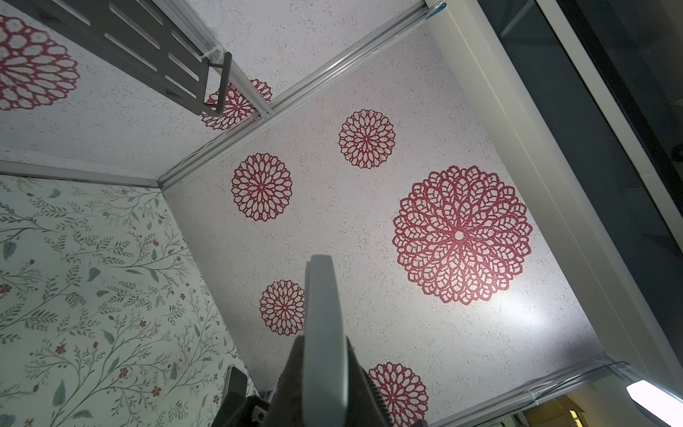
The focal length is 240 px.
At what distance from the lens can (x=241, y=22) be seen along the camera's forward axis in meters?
0.450

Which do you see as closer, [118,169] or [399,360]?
[118,169]

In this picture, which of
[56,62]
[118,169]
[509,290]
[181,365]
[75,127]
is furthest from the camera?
[509,290]

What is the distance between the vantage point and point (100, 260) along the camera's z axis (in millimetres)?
494

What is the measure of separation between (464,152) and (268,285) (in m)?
0.718

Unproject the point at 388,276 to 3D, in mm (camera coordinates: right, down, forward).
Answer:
(209, 187, 739)

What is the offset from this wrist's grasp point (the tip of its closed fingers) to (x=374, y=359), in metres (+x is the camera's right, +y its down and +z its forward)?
(0.170, 0.384, 0.658)

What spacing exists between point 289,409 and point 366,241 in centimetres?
70.2

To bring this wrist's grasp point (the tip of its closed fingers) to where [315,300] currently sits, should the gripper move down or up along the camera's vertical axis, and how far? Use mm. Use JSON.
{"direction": "up", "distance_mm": 23}

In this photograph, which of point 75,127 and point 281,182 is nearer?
point 75,127

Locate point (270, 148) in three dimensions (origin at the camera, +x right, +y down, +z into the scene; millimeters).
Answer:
(-166, -194, 779)

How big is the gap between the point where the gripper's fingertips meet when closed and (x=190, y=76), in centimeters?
47.6

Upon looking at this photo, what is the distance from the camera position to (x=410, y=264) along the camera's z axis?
2.393 feet

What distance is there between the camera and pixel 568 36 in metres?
1.358

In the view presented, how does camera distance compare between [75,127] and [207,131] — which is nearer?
[75,127]

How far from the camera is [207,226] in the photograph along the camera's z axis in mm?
814

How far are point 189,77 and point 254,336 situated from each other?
2.361ft

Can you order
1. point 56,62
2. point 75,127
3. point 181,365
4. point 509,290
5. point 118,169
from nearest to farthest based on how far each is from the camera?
point 56,62, point 75,127, point 181,365, point 118,169, point 509,290

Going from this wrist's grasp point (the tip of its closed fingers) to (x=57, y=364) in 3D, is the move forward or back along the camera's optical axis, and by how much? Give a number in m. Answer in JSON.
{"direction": "forward", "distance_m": 0.271}

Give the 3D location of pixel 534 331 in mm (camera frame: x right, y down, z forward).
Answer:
(617, 323, 688)

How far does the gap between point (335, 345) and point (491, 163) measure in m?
0.808

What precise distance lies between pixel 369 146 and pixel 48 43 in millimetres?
665

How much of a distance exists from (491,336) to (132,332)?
0.918 meters

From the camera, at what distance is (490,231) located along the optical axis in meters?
0.695

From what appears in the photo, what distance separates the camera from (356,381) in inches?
2.64

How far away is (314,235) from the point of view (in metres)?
0.767

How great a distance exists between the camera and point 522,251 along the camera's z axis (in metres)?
0.686
